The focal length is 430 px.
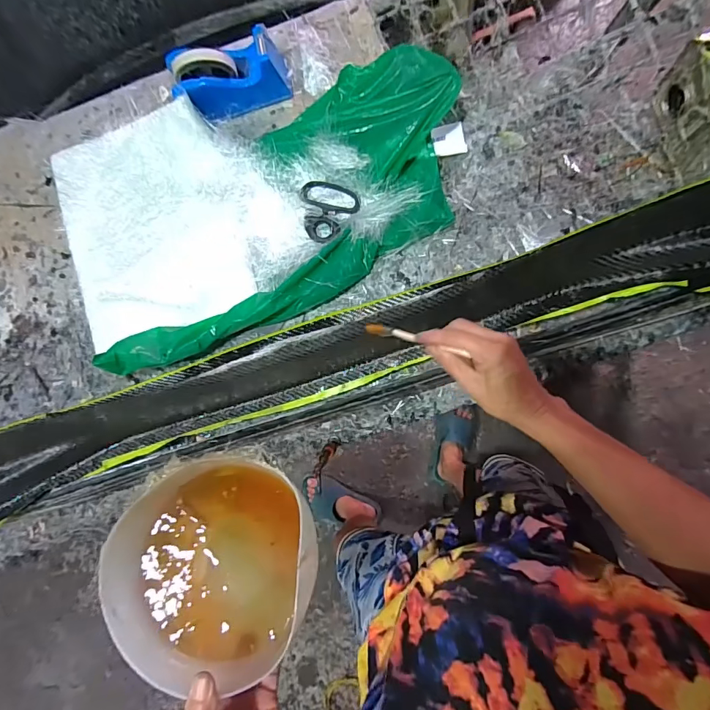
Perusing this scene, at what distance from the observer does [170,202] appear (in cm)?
65.1

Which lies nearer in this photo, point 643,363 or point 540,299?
point 540,299

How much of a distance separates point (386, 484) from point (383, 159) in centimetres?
104.9

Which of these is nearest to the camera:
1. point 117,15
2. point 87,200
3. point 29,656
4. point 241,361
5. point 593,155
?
point 241,361

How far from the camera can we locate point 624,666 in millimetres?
251

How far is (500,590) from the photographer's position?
1.218 ft

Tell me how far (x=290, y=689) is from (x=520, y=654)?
4.677ft

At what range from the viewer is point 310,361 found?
1.810ft

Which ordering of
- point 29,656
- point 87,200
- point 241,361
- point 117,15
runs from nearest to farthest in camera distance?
point 241,361
point 87,200
point 117,15
point 29,656

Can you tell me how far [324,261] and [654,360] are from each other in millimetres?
1246

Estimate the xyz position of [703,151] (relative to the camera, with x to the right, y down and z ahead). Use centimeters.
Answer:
(41.8, -24.5, 51.4)

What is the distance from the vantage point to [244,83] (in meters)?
0.605

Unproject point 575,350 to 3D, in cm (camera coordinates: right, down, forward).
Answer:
(29.6, -0.5, 57.5)

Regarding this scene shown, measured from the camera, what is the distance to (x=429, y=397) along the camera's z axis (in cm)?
60.8

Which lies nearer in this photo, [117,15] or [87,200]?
[87,200]

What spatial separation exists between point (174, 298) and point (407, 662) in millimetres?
531

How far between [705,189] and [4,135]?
0.986 meters

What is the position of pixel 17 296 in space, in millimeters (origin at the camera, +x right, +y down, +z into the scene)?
(-563, -98, 716)

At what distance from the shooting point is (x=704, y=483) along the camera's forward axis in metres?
1.286

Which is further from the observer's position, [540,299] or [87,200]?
[87,200]

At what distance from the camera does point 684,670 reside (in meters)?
0.237

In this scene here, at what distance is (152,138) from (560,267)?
604 mm

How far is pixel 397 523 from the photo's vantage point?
1.369 m
